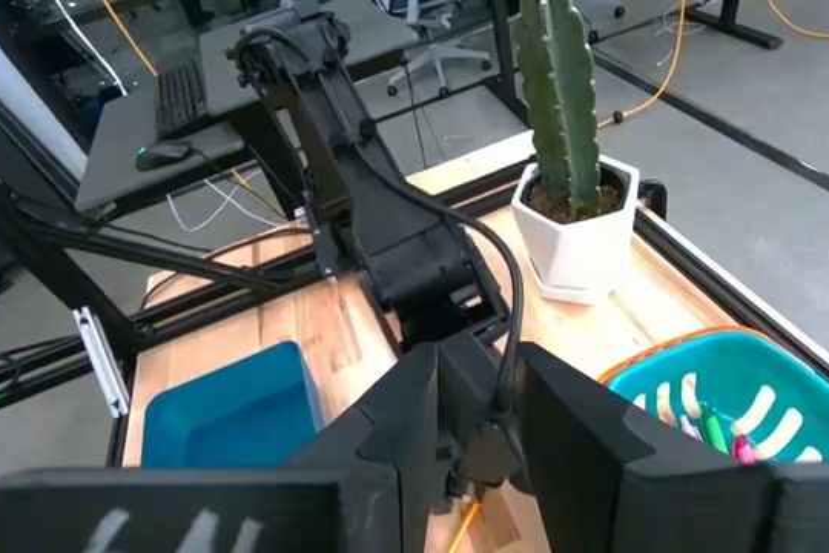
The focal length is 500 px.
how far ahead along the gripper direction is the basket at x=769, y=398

27.7 centimeters

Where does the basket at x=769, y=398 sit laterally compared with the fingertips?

28.9 centimeters right

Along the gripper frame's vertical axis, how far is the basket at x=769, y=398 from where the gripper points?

19.9 centimeters down

